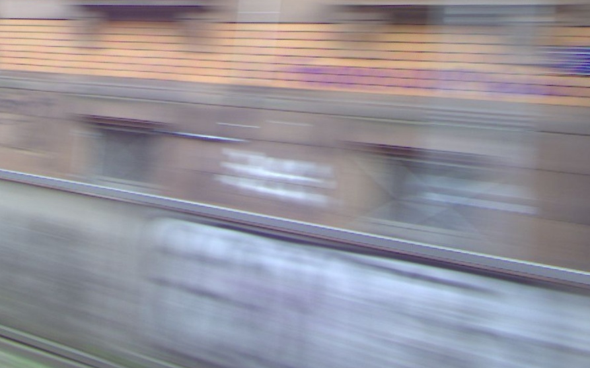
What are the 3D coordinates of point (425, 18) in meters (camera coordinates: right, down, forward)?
(1.09, -1.36, 5.73)

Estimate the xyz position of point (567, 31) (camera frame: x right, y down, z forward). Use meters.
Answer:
(2.08, -1.15, 5.39)

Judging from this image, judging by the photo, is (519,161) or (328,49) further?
(328,49)

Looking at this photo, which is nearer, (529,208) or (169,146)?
(529,208)

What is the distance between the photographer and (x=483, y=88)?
9.60ft

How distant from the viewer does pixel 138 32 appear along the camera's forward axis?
6.69m

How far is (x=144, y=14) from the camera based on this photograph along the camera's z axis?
21.8ft

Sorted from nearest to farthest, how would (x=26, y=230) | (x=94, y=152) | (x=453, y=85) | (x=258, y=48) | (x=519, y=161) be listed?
(x=26, y=230) < (x=519, y=161) < (x=453, y=85) < (x=258, y=48) < (x=94, y=152)

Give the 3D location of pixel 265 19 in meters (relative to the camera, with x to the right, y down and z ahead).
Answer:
(-0.28, -1.51, 6.19)

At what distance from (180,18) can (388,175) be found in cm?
260

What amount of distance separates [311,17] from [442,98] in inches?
54.5

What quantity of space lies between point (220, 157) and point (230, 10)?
1397 millimetres

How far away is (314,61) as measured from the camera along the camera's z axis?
6037mm

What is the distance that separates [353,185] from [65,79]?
3.54 m

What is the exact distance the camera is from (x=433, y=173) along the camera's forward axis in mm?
5614

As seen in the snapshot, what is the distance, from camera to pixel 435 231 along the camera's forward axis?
5700 millimetres

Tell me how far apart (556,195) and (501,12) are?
103 inches

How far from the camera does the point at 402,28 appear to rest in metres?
5.81

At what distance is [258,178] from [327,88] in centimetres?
101

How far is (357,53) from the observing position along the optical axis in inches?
232

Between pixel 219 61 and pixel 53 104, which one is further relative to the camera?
pixel 53 104

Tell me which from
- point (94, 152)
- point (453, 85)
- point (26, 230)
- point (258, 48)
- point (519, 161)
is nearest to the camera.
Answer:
point (26, 230)

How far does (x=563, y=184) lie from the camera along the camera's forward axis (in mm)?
5207
